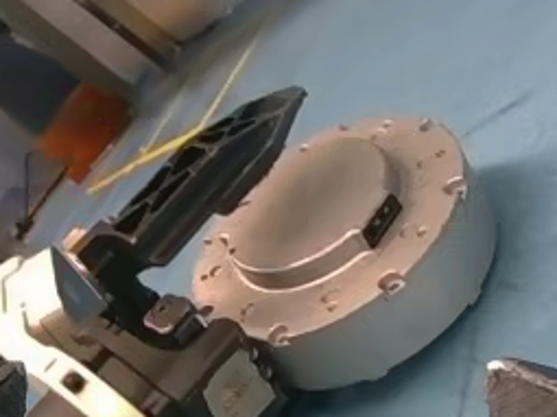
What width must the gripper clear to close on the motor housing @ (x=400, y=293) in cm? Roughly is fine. 8 centimeters.
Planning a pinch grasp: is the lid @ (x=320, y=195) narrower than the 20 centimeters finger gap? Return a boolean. True
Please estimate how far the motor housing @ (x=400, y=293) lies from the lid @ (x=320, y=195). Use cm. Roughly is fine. 5 centimeters.
